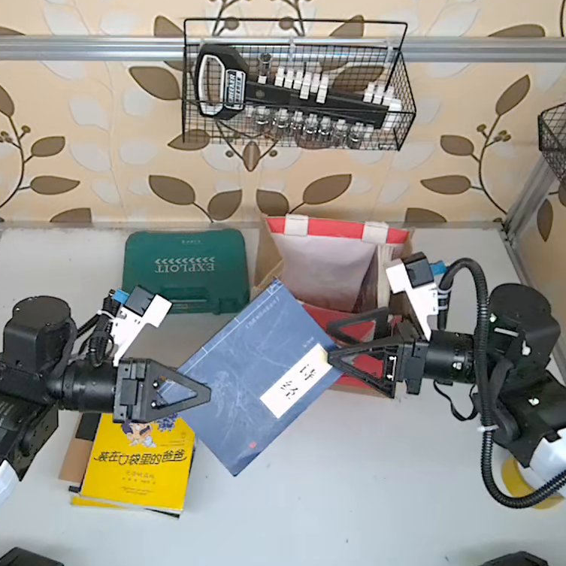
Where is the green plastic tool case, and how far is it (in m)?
(205, 270), 1.078 m
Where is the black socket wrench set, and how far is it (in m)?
(293, 98), 0.845 m
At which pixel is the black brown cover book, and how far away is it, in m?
(74, 465), 0.791 m
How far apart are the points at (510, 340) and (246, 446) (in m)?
0.292
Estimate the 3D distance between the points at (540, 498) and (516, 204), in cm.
85.6
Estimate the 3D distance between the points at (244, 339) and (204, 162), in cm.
59.8
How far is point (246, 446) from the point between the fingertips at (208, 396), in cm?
6.9
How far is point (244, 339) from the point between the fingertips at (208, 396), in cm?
7.4
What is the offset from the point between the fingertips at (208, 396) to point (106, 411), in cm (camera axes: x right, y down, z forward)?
-10.7, 1.0, -2.6
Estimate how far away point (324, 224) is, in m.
0.908
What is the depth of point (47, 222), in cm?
125.4
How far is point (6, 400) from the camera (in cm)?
53.0
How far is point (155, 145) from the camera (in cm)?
109.3
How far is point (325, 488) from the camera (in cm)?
87.4
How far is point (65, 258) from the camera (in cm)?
116.8
